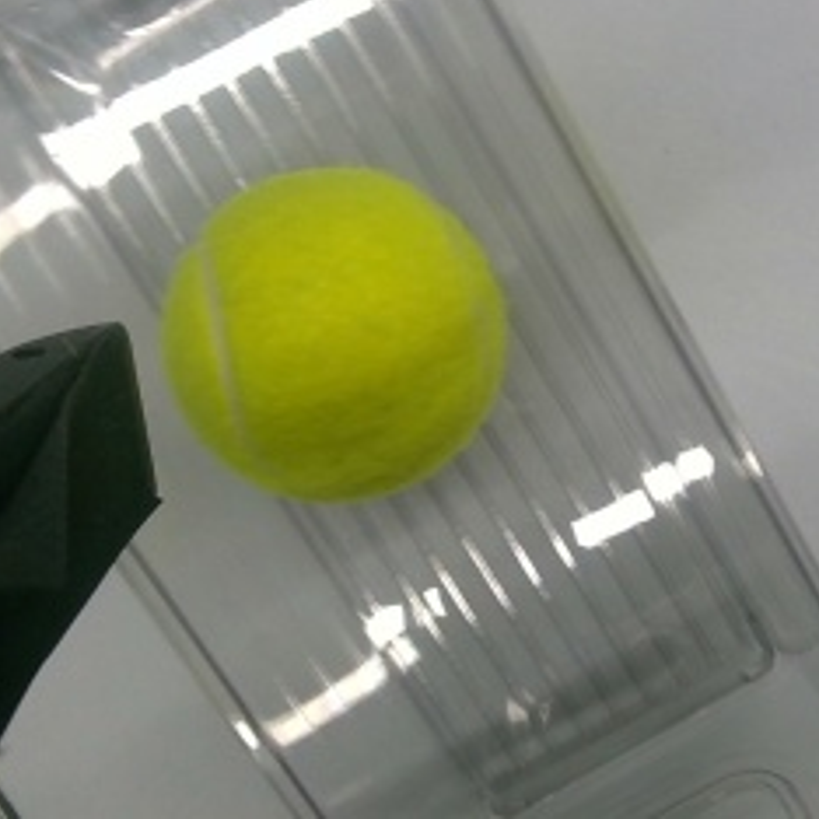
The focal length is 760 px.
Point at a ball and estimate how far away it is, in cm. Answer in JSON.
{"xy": [337, 334], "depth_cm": 11.9}
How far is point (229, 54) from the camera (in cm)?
18.0
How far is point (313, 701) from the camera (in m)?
0.205
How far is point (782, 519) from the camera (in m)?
0.203
